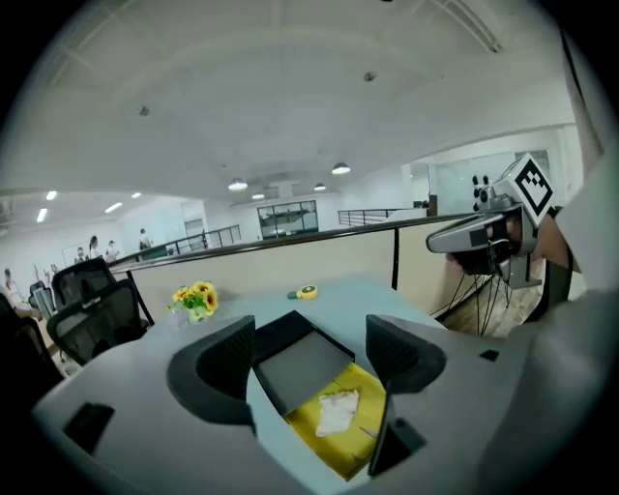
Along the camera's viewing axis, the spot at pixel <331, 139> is 3.82 m out.
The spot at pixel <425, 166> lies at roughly 3.84 m from the camera.
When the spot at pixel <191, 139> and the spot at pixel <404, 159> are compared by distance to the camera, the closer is the spot at pixel <191, 139>.
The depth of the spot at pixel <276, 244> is 0.75 m.
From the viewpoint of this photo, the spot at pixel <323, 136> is 3.66 m away.
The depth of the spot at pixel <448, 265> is 1.04 m.
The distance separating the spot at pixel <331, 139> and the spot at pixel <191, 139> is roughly 3.80 m.
